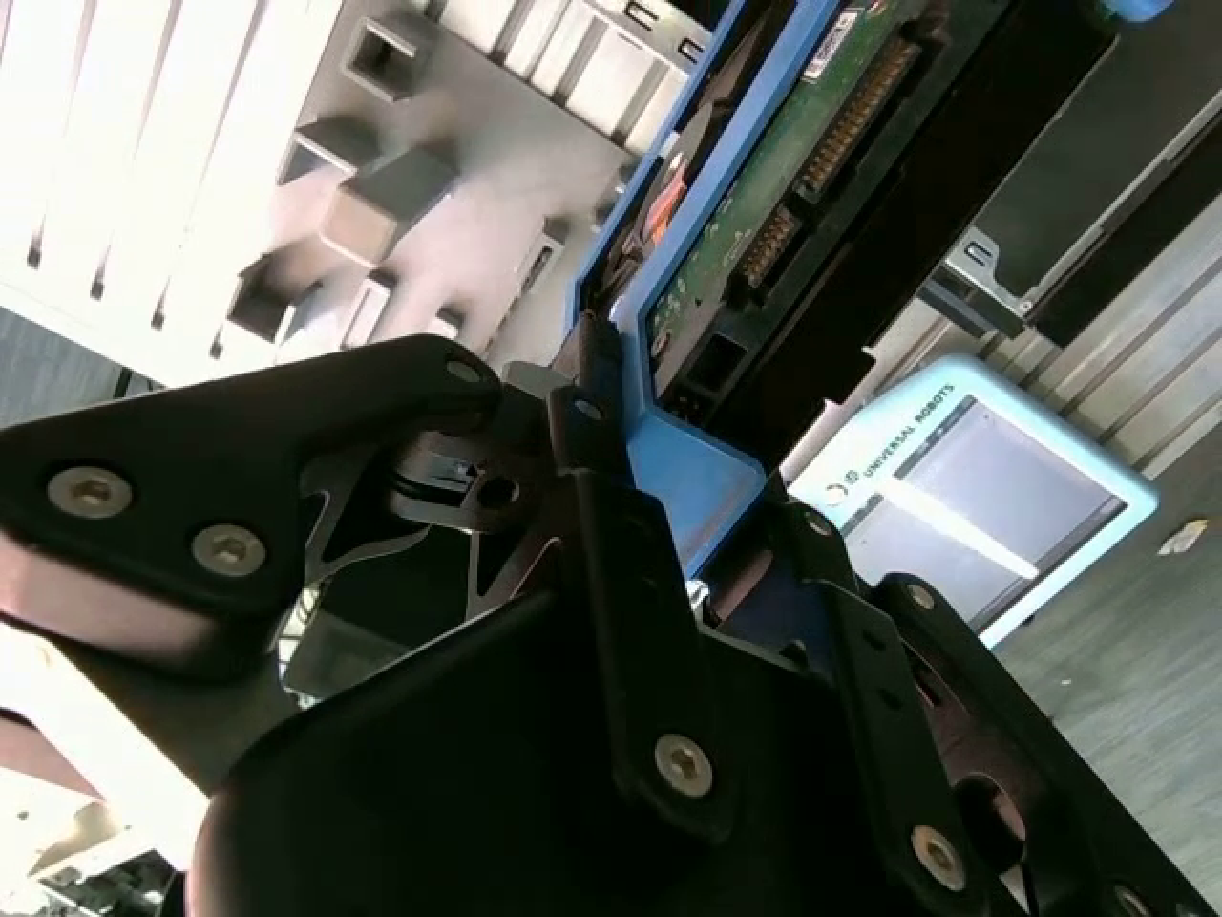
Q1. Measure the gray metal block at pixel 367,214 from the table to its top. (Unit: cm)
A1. 14.7

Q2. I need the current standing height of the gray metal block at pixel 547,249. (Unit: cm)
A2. 3.2

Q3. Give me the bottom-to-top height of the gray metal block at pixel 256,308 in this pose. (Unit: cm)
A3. 4.6

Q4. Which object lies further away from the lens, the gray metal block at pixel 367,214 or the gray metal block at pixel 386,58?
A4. gray metal block at pixel 386,58

